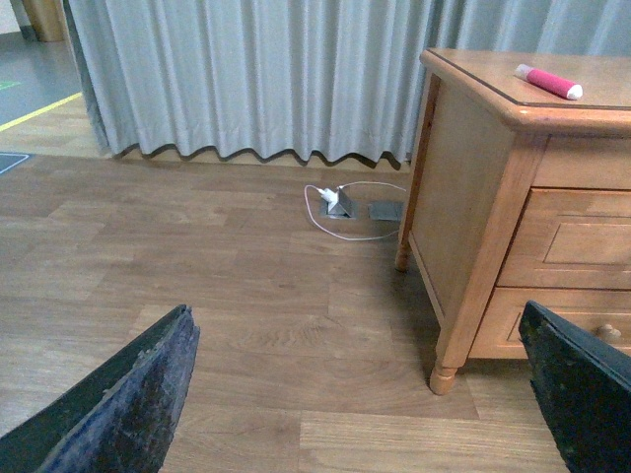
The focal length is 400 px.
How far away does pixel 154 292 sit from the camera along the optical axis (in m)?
0.94

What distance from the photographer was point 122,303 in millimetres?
904

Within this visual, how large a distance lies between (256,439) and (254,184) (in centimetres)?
98.4

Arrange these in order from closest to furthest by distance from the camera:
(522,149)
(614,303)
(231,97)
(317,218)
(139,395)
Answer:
(139,395), (522,149), (614,303), (317,218), (231,97)

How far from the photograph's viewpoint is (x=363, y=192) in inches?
56.53

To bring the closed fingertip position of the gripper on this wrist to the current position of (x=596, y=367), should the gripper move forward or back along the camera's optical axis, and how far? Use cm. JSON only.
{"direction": "back", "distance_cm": 2.8}

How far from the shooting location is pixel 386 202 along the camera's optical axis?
137.2cm

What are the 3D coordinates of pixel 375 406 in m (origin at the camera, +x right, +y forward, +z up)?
(0.106, 0.696, -0.292)

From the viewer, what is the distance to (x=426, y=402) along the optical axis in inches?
27.80

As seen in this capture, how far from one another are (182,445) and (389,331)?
1.508 ft

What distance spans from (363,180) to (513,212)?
106.3 centimetres

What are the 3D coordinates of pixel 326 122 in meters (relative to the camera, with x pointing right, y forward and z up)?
(0.045, 1.539, 0.468)

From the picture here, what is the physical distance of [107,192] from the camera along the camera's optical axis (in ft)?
4.45

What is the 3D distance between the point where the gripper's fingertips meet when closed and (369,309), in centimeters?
83.1

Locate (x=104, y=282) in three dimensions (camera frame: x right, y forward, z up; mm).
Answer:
(-519, 961, -99)

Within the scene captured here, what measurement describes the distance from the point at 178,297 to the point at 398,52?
1.12 meters

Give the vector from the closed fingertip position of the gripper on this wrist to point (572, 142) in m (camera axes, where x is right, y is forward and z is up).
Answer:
(0.272, 0.326, 0.128)

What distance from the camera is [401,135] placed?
1572mm

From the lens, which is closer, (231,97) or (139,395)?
(139,395)

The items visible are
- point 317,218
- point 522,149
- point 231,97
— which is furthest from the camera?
point 231,97

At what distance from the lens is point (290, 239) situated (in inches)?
45.14

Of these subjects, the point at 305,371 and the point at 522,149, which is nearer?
the point at 522,149

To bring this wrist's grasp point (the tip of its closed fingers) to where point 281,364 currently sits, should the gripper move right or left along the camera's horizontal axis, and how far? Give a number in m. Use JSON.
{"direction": "left", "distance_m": 0.077}

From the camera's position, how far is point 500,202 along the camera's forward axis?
18.58 inches

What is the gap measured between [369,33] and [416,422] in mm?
1240

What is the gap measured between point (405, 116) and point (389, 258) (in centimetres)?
70.7

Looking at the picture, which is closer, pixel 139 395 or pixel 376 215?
pixel 139 395
